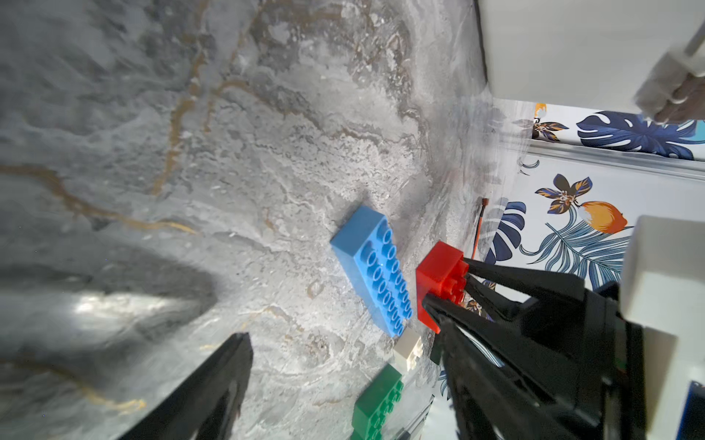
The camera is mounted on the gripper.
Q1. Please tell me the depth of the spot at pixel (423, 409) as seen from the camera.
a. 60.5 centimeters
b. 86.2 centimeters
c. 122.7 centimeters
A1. a.

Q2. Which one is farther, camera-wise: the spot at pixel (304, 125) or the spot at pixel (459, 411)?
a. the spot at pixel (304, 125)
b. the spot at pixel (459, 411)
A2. a.

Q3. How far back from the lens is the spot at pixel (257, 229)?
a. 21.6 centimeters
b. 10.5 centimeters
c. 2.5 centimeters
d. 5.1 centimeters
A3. b.

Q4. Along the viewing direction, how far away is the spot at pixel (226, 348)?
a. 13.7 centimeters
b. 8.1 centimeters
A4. b.

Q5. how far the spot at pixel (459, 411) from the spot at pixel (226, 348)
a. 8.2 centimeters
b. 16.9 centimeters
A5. a.

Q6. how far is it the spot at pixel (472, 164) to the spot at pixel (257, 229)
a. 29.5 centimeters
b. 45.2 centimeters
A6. a.

